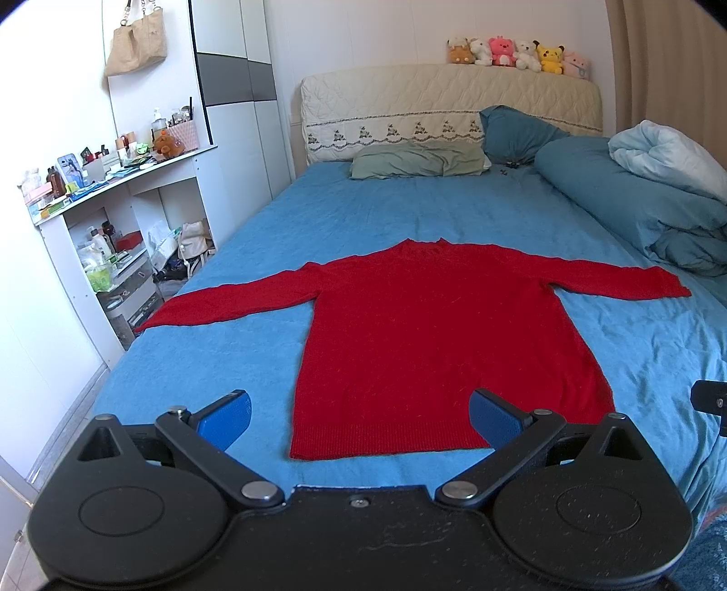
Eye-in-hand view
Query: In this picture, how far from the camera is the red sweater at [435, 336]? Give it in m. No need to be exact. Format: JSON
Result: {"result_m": 0.50}
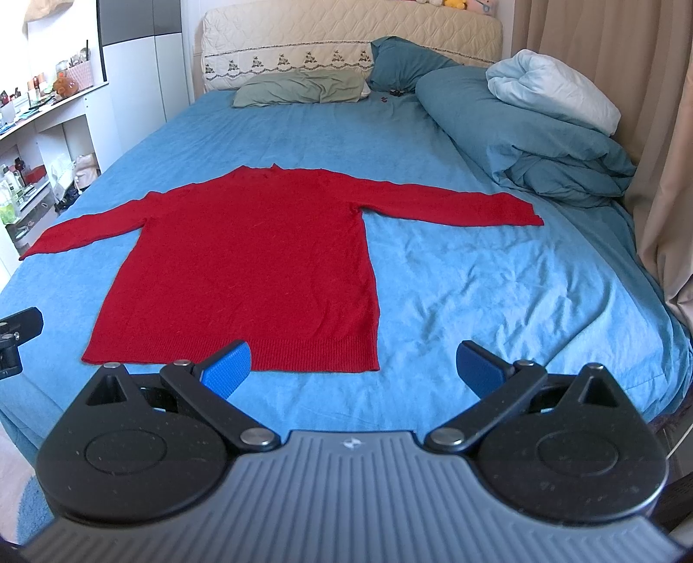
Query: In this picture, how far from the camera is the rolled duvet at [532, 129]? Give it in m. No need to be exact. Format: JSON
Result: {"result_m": 0.68}
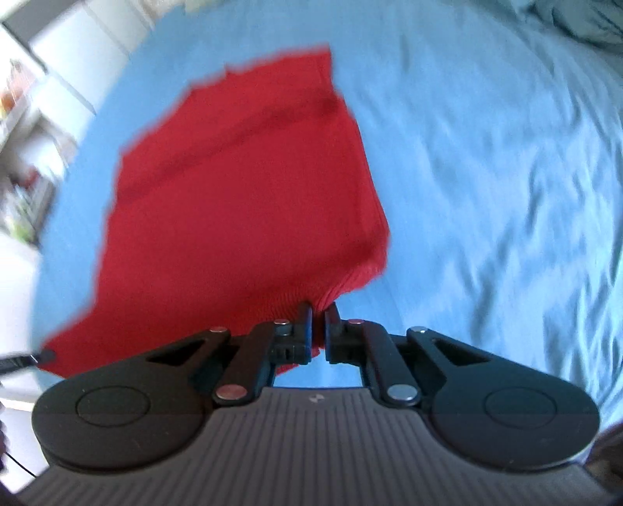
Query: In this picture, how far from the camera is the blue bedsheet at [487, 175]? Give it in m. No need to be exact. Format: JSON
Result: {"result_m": 0.25}
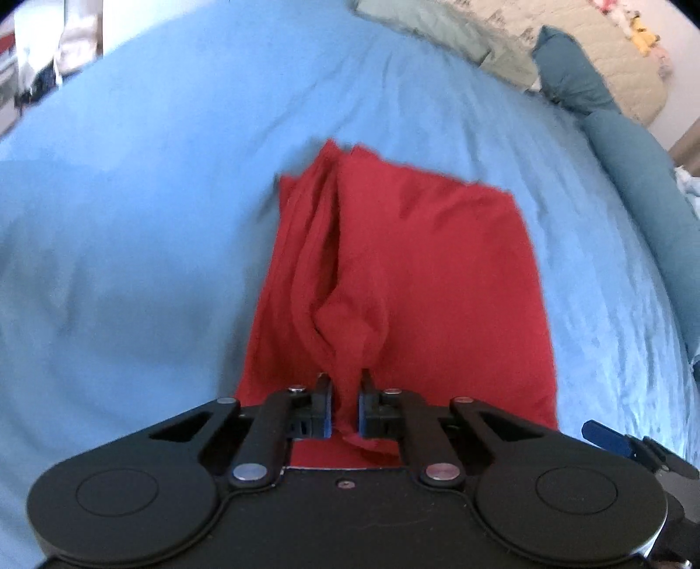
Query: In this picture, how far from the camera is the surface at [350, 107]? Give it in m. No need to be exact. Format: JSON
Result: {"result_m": 0.34}
